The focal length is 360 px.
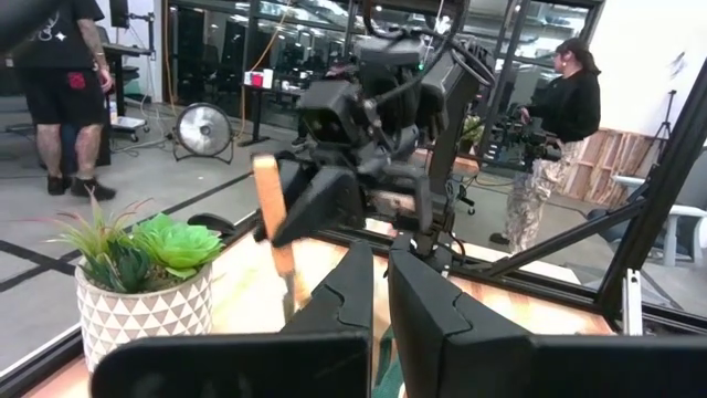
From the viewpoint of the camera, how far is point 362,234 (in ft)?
2.63

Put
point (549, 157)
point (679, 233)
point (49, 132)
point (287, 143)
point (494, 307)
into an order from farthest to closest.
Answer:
point (287, 143) → point (49, 132) → point (679, 233) → point (549, 157) → point (494, 307)

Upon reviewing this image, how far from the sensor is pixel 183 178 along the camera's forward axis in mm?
3256

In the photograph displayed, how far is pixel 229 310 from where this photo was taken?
527 millimetres

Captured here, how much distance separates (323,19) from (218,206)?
2.99 metres

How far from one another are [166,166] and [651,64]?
5.14 meters

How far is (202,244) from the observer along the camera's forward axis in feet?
1.30

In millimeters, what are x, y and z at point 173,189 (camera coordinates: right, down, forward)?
(-1533, -110, 3003)

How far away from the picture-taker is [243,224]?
755mm

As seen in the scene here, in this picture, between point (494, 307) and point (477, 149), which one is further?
point (477, 149)

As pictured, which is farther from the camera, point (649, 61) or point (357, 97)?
point (649, 61)

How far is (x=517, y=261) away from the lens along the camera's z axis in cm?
70.1

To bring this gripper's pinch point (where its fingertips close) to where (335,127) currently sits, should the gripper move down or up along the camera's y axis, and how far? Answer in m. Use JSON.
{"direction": "up", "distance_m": 0.081}

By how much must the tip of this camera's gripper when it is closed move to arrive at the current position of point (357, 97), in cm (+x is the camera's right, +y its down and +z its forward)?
(-0.9, -10.5, 18.3)

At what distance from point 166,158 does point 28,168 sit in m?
1.09

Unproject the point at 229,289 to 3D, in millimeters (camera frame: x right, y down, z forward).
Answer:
(-203, 138, 572)

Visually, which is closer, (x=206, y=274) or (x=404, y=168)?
(x=404, y=168)

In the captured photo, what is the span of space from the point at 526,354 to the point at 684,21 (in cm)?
515.9

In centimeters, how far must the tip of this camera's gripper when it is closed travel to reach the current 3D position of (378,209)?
19.6

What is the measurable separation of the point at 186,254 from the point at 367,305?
35.5cm

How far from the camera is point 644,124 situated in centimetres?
403.1

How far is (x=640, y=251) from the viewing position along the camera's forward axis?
2.086ft

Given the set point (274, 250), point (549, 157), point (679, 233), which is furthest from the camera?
point (679, 233)

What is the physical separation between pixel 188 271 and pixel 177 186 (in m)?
3.03

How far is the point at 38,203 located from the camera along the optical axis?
238.8cm

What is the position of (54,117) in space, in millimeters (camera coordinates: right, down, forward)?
(-2077, -586, 2441)

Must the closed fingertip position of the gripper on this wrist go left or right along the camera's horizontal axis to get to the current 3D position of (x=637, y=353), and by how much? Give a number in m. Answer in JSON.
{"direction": "right", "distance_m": 0.020}
